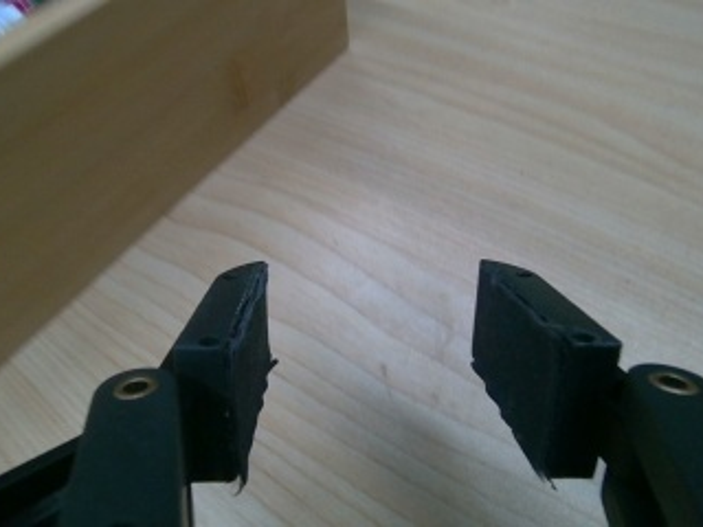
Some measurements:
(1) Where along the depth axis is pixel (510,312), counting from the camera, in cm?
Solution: Around 8.4 centimetres.
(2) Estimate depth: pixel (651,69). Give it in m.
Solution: Around 0.206 metres.
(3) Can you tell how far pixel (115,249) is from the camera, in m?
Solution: Around 0.163 metres.
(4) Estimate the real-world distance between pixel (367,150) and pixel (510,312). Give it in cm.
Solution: Around 12.1 centimetres.
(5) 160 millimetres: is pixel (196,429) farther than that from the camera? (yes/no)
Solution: No.
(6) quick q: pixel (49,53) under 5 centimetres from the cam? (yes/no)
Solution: No.
